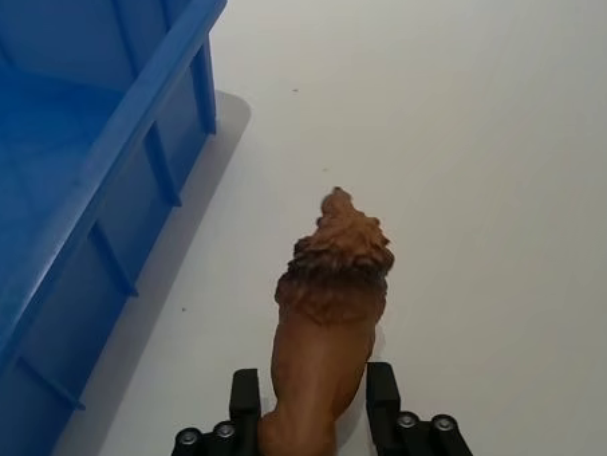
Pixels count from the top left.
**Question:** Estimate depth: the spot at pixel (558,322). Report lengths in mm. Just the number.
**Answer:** 214

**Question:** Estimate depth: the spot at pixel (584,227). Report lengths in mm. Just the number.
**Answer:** 243

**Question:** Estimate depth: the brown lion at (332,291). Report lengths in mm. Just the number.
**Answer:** 160

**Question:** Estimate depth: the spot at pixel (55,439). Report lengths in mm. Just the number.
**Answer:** 174

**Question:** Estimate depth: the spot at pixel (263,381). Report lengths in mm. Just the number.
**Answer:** 193

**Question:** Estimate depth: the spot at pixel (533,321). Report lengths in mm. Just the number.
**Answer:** 214

